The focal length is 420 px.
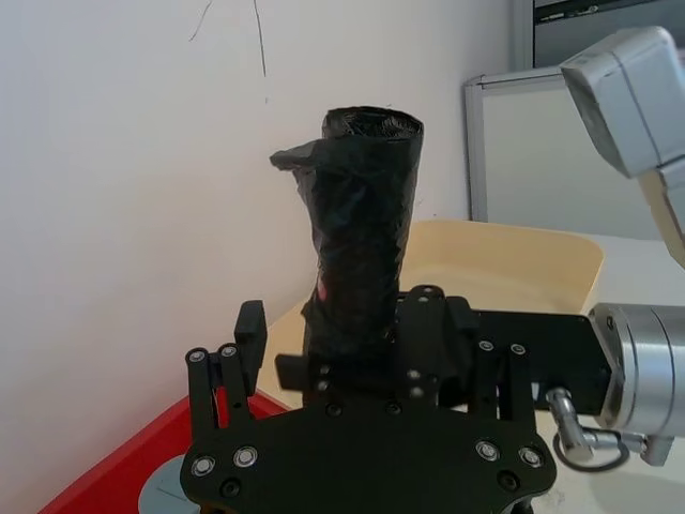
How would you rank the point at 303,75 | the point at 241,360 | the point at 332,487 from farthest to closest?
the point at 303,75 > the point at 241,360 > the point at 332,487

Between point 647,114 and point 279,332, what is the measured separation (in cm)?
35.5

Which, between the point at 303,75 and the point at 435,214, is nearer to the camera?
the point at 303,75

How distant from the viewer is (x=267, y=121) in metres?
0.427

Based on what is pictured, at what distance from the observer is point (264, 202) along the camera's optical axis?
0.443 metres

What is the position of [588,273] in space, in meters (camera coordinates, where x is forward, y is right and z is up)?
(0.502, 0.296, -0.018)

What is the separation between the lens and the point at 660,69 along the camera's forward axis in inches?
5.30

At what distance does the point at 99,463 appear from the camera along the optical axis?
0.309m

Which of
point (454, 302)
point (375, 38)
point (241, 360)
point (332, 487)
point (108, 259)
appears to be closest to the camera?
point (332, 487)

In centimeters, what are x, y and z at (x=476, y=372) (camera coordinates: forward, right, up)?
(14.0, 4.5, -3.8)

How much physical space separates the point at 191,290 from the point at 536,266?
427 mm

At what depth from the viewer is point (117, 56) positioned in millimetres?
302

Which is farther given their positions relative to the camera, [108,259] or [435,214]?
[435,214]

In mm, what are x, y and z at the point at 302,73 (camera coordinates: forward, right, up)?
(457, -42, 202)

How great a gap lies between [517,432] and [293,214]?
0.399 meters

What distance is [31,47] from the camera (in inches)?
10.31

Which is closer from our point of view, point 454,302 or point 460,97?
point 454,302

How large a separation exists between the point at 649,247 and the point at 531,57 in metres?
0.696

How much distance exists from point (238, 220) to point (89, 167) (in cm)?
14.4

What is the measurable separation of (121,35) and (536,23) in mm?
1114

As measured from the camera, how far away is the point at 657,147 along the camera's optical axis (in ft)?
0.471

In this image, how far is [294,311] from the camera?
17.52 inches

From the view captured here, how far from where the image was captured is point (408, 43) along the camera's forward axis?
2.063 feet
